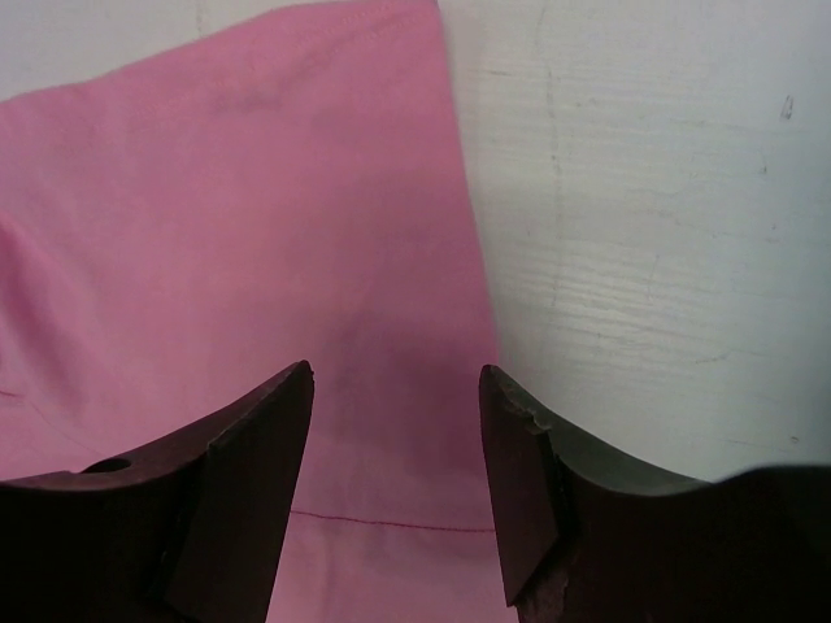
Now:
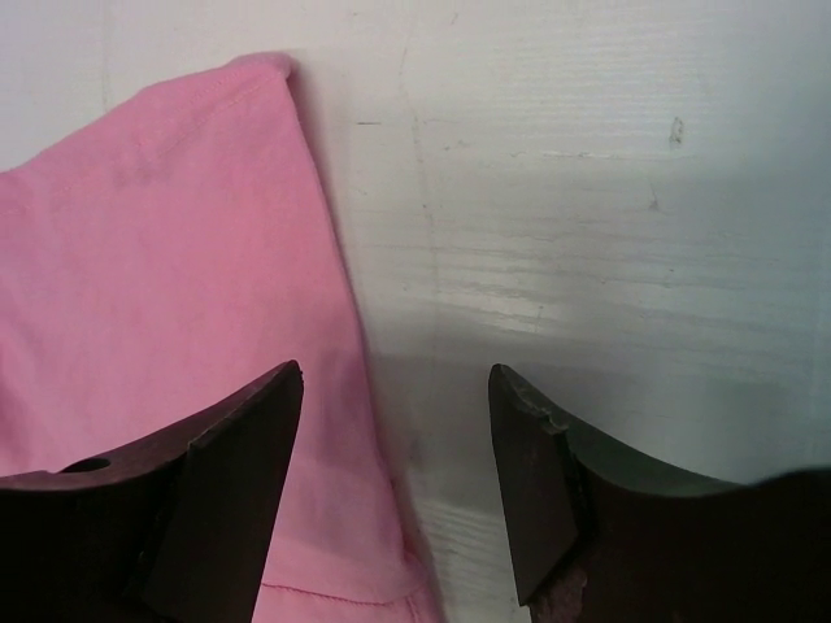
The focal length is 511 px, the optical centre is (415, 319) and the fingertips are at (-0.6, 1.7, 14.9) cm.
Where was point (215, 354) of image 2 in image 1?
[317, 299]
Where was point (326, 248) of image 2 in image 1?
[458, 197]
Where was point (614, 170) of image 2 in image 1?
[732, 138]
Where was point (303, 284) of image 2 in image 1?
[424, 228]
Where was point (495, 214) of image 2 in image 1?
[619, 170]
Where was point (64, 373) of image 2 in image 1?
[131, 308]
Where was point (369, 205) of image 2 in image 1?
[497, 154]
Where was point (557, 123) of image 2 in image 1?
[683, 92]
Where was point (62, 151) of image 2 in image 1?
[153, 67]
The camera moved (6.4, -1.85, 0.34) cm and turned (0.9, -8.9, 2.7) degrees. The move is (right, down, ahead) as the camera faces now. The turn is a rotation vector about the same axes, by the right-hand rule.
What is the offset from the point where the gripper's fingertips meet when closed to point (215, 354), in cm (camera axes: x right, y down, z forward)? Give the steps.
Match in image 1: (317, 299)
Lens distortion: small
Without the rotation = (317, 299) rotated by (-0.9, 8.9, -2.7) degrees = (397, 310)
Shift in x = 397 - 215 = 182 px
Pixels from centre = 397 - 415 = -18 px
Depth = (focal length · move right - pixels from centre · move ahead) / shift = (511 · 6.4 - (-18) · 0.34) / 182 = (3270.4 - (-6.12)) / 182 = 3276.52 / 182 = 18.0 cm
Right of the camera = (x - centre x) · depth / focal length = (215 - 415) · 18.0 / 511 = -7.0 cm
Down from the camera = (y - centre y) · depth / focal length = (354 - 319) · 18.0 / 511 = 1.2 cm
Offset = (right, down, depth) - fingertips = (-7.0, 1.2, 18.0) - (-0.6, 1.7, 14.9) = (-6.4, -0.5, 3.1) cm
Would closing now pinch that exact spot? no
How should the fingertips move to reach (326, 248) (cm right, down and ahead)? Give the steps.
Match in image 1: (458, 197)
Lens distortion: small
Without the rotation = (458, 197) rotated by (-0.9, 8.9, -2.7) degrees = (534, 199)
Shift in x = 534 - 326 = 208 px
Pixels from centre = 534 - 415 = 119 px
Depth = (focal length · move right - pixels from centre · move ahead) / shift = (511 · 6.4 - 119 · 0.34) / 208 = (3270.4 - 40.46) / 208 = 3229.94 / 208 = 15.5 cm
Right of the camera = (x - centre x) · depth / focal length = (326 - 415) · 15.5 / 511 = -2.7 cm
Down from the camera = (y - centre y) · depth / focal length = (248 - 319) · 15.5 / 511 = -2.2 cm
Offset = (right, down, depth) - fingertips = (-2.7, -2.2, 15.5) - (-0.6, 1.7, 14.9) = (-2.1, -3.9, 0.6) cm
Would closing now pinch that exact spot? no
